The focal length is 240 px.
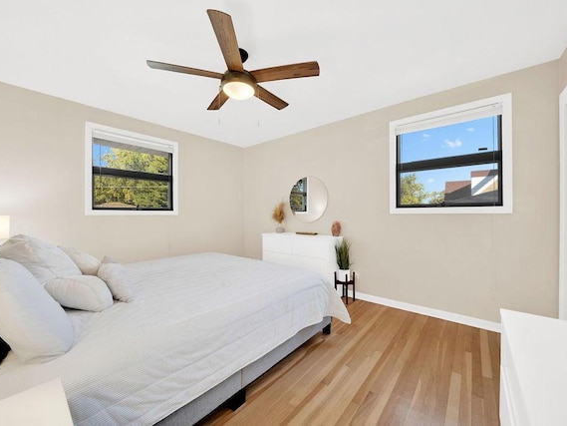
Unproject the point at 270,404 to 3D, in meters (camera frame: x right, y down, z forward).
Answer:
(-0.08, 1.17, 1.47)

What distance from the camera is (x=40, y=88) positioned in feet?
8.44

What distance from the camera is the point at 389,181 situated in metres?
2.94

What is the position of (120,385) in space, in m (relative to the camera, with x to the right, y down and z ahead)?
(-0.65, 0.69, 0.97)

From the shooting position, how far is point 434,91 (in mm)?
2583

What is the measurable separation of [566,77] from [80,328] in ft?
12.2

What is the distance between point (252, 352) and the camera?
57.5 inches

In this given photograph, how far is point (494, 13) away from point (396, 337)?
2612 mm

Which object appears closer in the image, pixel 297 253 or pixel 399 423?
pixel 399 423

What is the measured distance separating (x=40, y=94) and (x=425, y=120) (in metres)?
4.26

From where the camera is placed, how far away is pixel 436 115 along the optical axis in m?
2.60

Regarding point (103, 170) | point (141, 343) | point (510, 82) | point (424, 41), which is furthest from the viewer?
point (103, 170)

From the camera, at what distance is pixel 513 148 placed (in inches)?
87.0

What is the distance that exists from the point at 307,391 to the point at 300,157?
10.2ft

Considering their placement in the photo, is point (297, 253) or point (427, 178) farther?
point (297, 253)

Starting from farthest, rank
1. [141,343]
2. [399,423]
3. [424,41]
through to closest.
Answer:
1. [424,41]
2. [399,423]
3. [141,343]

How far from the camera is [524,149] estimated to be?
2.16 m

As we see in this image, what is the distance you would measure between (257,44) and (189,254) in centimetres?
278

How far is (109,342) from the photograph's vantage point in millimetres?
1074

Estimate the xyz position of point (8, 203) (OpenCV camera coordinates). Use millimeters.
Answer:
(-2785, -101, 2482)

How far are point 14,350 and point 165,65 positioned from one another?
173cm

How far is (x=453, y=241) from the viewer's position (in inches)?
98.8

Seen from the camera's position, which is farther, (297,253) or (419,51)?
(297,253)
